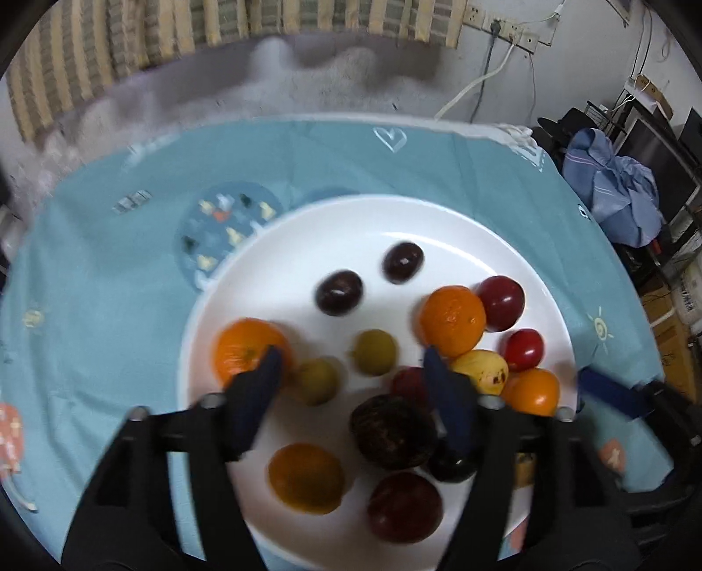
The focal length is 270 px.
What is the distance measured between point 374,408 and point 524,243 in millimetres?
214

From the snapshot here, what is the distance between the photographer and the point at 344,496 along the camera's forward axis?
11.5 centimetres

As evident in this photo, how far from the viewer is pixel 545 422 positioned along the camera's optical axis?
0.060m

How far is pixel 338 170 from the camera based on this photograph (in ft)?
0.816

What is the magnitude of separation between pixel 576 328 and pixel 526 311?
0.238 feet

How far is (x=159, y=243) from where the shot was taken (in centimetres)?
19.0

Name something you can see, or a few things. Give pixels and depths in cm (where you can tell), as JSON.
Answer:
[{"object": "small green-yellow fruit", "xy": [375, 352], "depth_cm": 14.7}, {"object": "white plate", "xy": [395, 219], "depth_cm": 20.0}, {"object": "blue cloth", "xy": [110, 285]}]

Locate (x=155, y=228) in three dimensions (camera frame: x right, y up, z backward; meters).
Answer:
(-0.179, 0.046, -0.197)

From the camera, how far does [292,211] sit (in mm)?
212

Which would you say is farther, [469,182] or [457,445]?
[469,182]

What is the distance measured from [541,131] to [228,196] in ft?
3.888

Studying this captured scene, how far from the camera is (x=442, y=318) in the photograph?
5.80 inches

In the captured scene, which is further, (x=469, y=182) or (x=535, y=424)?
(x=469, y=182)

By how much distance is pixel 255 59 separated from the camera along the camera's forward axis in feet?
1.731

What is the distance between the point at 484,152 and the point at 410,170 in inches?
5.30

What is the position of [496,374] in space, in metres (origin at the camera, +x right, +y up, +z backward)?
(0.080, -0.052, -0.125)

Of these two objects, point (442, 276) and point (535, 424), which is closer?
point (535, 424)

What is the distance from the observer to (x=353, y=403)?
0.484 feet
